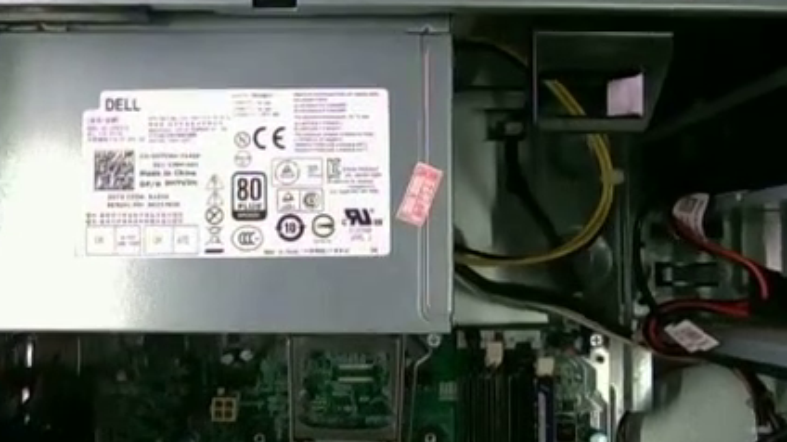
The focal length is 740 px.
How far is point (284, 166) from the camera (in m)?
0.19
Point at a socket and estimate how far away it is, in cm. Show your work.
Position in the image: (348, 392)
Edges: (290, 393), (401, 393)
Size in the image = 401 - 290 = 111 px
True size ~ 4.9 cm
Depth = focal length * true size / size in the image = 740 * 4.9 / 111 = 32.7 cm
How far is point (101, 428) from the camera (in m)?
0.32
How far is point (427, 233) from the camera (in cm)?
18.6
